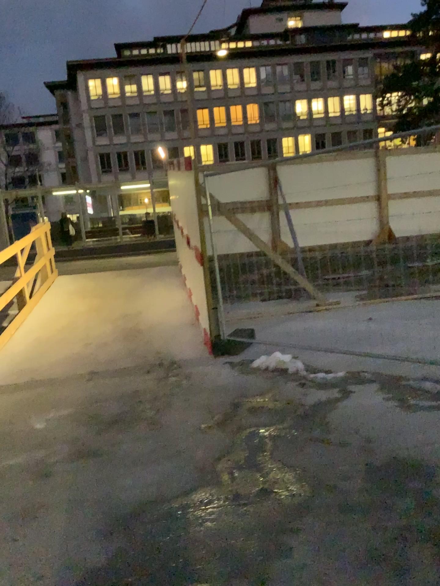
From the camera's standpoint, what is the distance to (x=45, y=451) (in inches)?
133

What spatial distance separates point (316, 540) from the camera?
2.20 metres

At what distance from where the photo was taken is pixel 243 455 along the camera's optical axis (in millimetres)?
3055

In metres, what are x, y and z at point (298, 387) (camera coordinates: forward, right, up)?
(4.13, 0.67, -0.86)

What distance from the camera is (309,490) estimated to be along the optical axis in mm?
2598

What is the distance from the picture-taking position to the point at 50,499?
2.76 meters

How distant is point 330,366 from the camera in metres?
4.50

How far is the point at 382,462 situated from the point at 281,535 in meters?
0.85

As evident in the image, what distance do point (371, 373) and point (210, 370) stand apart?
4.93 feet

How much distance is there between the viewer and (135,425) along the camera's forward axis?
3.67 meters

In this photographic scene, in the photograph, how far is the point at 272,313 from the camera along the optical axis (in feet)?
16.3

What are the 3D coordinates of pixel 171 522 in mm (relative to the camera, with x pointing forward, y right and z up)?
(2457, -239, -1193)

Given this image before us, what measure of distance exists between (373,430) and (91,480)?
1815mm

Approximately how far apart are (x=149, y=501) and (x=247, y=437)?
882 mm

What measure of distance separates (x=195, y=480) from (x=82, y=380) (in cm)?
238

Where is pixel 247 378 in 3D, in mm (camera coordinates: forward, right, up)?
(4492, 264, -845)

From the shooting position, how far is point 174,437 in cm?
342
